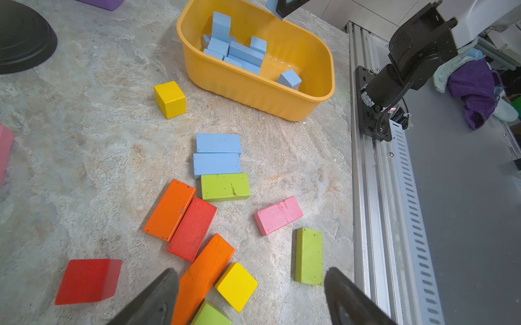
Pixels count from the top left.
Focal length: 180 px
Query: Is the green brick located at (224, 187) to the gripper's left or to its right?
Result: left
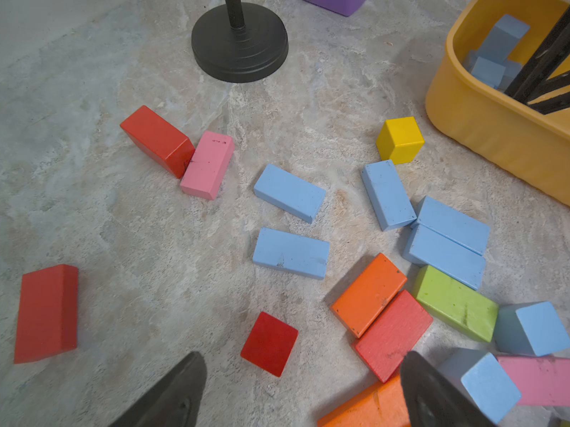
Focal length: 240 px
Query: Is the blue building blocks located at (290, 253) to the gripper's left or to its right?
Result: left
